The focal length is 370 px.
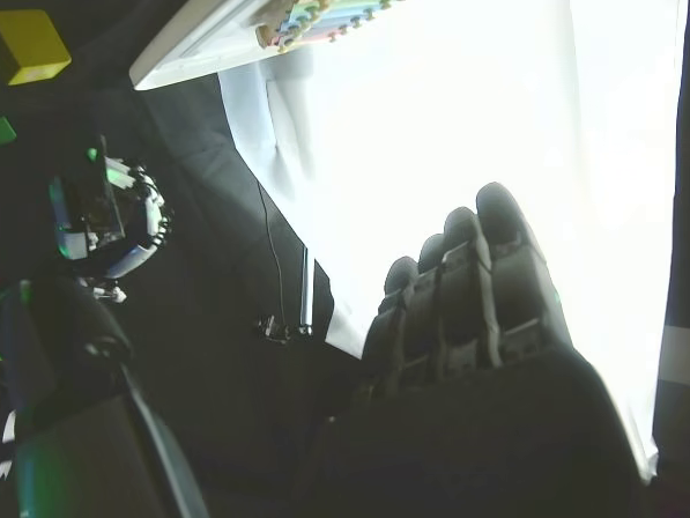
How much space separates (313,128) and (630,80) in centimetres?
45.3

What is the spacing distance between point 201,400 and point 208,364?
0.080 meters

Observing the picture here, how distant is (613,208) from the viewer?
366mm

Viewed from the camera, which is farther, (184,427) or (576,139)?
(184,427)

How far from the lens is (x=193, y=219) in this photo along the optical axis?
754 millimetres

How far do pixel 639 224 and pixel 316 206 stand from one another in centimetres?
50.0

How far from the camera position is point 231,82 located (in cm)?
67.0

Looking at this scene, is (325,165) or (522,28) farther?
(325,165)

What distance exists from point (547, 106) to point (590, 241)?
0.157m

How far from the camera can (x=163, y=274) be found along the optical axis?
0.745 metres

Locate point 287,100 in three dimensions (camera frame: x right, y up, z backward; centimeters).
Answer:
(-9.8, 27.2, -63.8)

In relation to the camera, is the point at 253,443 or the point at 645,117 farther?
the point at 253,443

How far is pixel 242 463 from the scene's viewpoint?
2.757 ft

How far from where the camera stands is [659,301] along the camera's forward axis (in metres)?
0.379

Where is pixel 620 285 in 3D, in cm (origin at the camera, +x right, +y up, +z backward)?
(31.7, -3.0, -39.2)

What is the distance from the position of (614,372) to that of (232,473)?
0.799 meters

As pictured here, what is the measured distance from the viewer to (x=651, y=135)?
32.9 cm

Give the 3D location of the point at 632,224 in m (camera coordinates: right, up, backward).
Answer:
(0.308, 0.037, -0.364)

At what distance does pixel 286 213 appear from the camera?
0.726 meters

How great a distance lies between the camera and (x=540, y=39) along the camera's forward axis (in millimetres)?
341

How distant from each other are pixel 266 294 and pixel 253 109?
35.3cm
